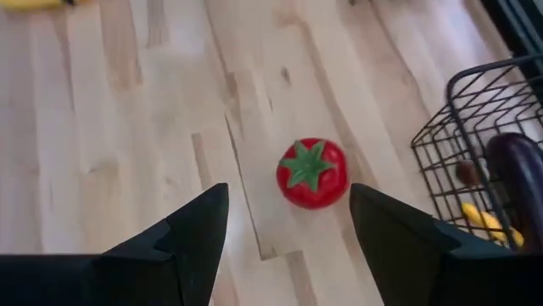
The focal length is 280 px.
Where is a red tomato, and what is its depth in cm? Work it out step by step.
Pixel: (311, 168)
Edges: (276, 178), (346, 168)
Size in the image = sqrt((346 - 276)^2 + (178 - 168)^2) = 71 px
Actual size ≈ 6.4 cm
Depth = focal length * actual size / size in the image = 280 * 6.4 / 71 = 25.2 cm
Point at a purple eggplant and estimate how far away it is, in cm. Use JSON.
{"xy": [513, 151], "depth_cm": 27.1}
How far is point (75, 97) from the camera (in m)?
0.336
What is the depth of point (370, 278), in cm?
27.7
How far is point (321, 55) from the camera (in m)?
0.344
